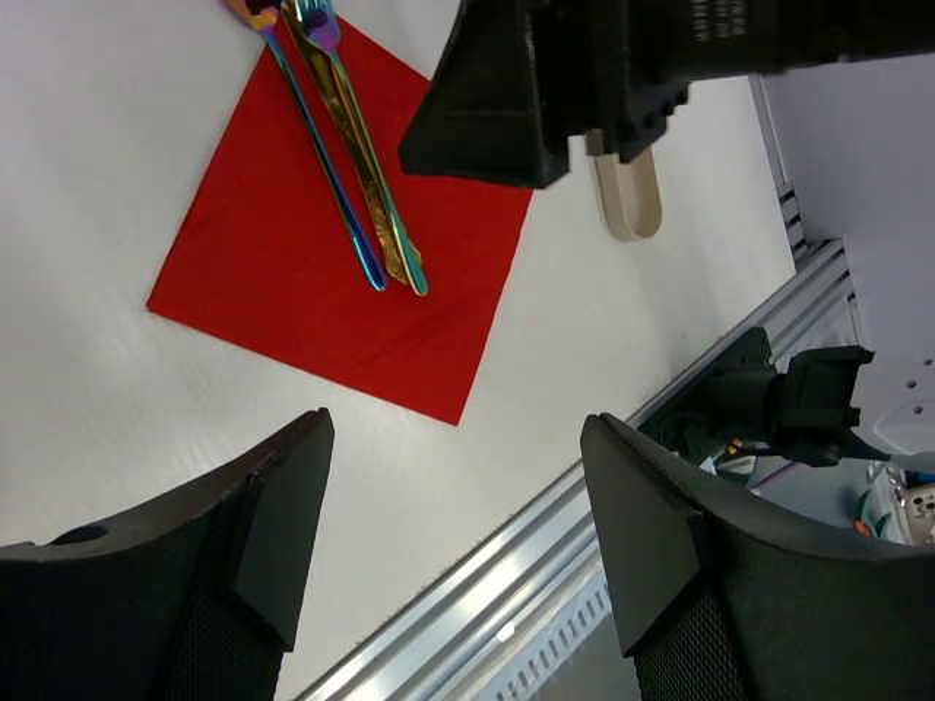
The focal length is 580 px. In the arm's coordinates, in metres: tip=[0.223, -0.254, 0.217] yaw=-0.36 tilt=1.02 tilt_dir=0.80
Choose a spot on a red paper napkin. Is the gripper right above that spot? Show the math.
Red paper napkin: pixel (260, 273)
Spot straight below the gripper: (259, 392)
Gap right in the picture ~ -0.001 m
Gap up in the picture ~ 0.066 m
Picture right, in the arm's axes = (cos(yaw), sin(yaw)) = (cos(-0.36), sin(-0.36)) = (0.936, -0.352)
Picture up, in the arm's axes = (-sin(yaw), cos(yaw)) = (0.352, 0.936)
Move = gap right * picture right + gap up * picture up = -0.001 * (0.936, -0.352) + 0.066 * (0.352, 0.936) = (0.022, 0.062) m
New position = tip + move = (0.223, -0.254) + (0.022, 0.062) = (0.245, -0.192) m
Length of the move = sqrt(0.022**2 + 0.062**2) = 0.066 m
Lined up (within 0.02 m)? 0.066 >= 0.02, so no
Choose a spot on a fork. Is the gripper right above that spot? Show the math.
Fork: pixel (313, 28)
Spot straight below the gripper: (259, 392)
Gap right in the picture ~ 0.024 m
Gap up in the picture ~ 0.207 m
Picture right, in the arm's axes = (cos(yaw), sin(yaw)) = (cos(-0.36), sin(-0.36)) = (0.936, -0.352)
Picture up, in the arm's axes = (-sin(yaw), cos(yaw)) = (0.352, 0.936)
Move = gap right * picture right + gap up * picture up = 0.024 * (0.936, -0.352) + 0.207 * (0.352, 0.936) = (0.095, 0.185) m
New position = tip + move = (0.223, -0.254) + (0.095, 0.185) = (0.318, -0.069) m
Length of the move = sqrt(0.095**2 + 0.185**2) = 0.208 m
Lined up (within 0.02 m)? 0.208 >= 0.02, so no
